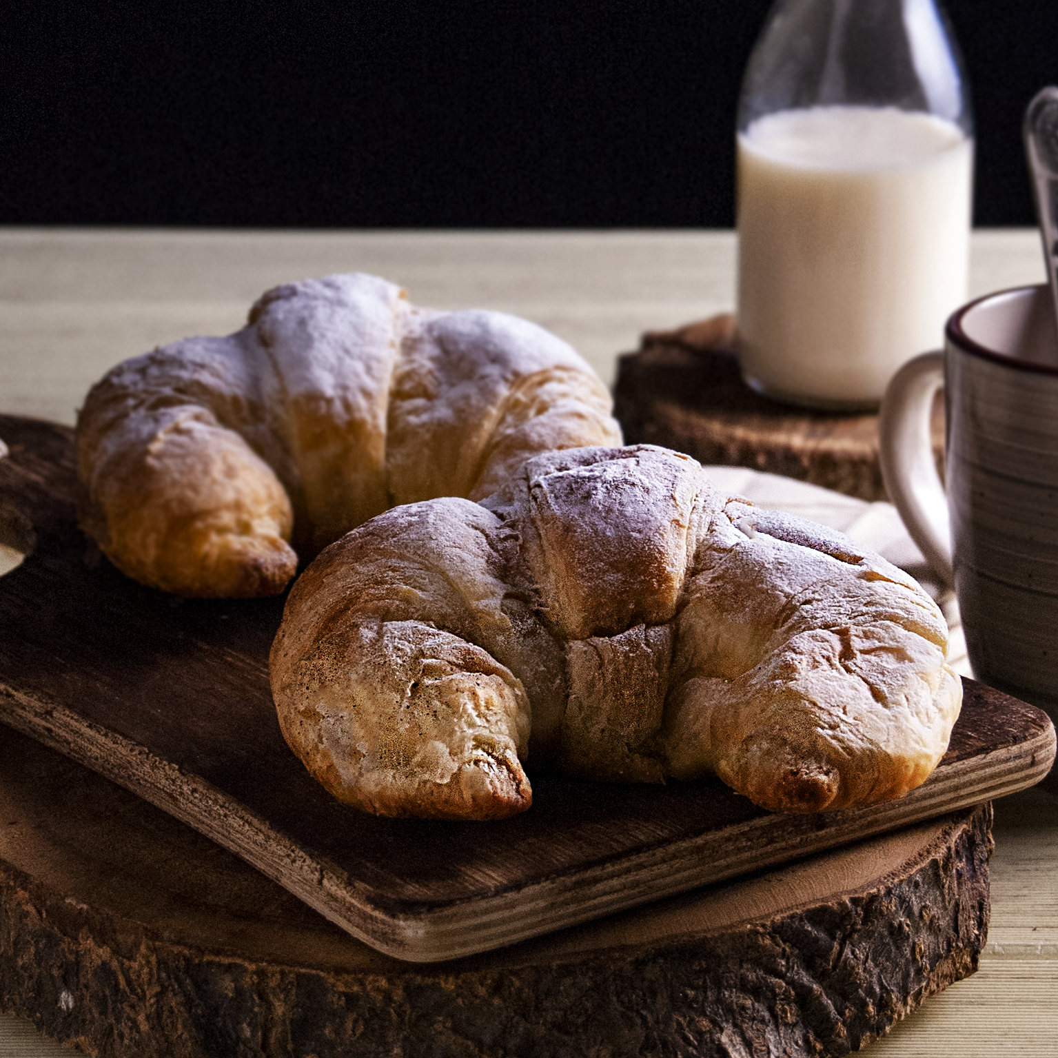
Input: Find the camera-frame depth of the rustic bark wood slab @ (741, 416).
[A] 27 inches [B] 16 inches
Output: A
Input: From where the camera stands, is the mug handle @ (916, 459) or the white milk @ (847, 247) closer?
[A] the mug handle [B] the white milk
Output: A
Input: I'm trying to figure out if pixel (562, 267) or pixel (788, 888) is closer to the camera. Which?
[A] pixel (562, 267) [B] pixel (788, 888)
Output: B
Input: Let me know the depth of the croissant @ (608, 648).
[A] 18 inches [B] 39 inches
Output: A
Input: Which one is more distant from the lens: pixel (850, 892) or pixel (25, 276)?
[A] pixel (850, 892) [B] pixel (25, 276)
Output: B
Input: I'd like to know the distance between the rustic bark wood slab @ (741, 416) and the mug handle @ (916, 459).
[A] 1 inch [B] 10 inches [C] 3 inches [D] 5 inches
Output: D
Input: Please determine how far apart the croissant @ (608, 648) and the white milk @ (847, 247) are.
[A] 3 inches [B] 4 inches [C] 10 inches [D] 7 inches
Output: C
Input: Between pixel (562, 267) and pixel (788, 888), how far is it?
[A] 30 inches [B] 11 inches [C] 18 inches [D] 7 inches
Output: C
